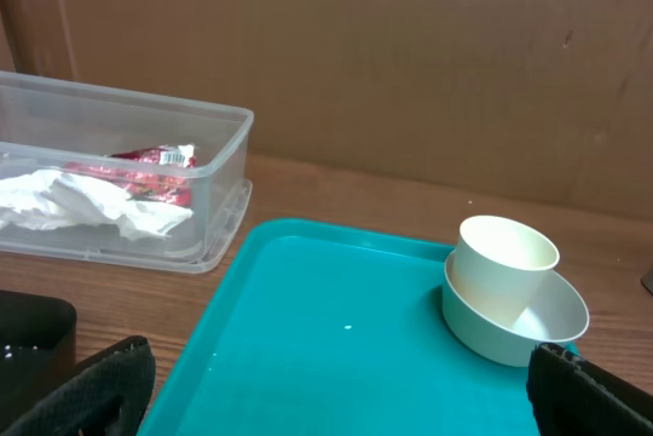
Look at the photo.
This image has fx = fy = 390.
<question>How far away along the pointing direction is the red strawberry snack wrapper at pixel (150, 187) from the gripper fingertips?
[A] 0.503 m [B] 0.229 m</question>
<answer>[B]</answer>
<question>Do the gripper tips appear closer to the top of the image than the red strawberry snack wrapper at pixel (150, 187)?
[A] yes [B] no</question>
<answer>[B]</answer>
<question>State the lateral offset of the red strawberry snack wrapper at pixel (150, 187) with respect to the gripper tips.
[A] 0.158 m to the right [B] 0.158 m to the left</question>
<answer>[B]</answer>
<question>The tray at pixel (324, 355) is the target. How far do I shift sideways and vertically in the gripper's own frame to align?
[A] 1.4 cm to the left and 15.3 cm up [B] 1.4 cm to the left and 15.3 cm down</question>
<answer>[B]</answer>
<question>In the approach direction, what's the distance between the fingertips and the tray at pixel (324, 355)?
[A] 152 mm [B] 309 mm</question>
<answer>[A]</answer>
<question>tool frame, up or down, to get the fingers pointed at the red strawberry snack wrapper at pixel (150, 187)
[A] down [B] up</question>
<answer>[A]</answer>
